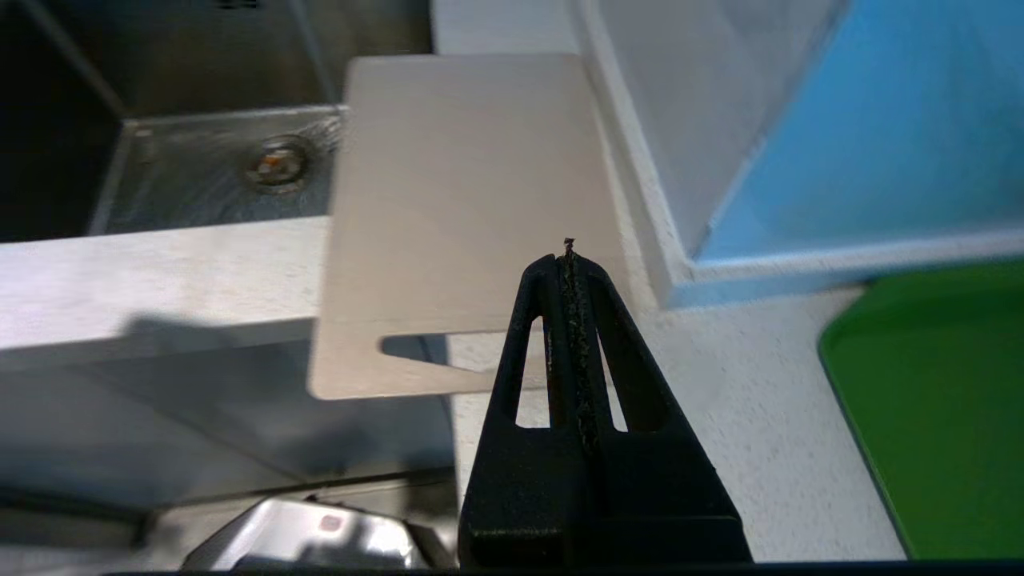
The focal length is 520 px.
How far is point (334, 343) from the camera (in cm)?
38.7
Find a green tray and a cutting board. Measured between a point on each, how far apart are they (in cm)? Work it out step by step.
Green tray: at (922, 346), depth ≈ 39.7 cm
Cutting board: at (470, 170), depth ≈ 46.3 cm
Offset in the image plane ≈ 38.6 cm
Depth offset = 46.3 − 39.7 = 6.6 cm
Distance = √(offset in the image plane² + depth offset²) = √(38.6² + 6.6²) = 39.2 cm
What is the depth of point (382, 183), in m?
0.458
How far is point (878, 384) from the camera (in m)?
0.381
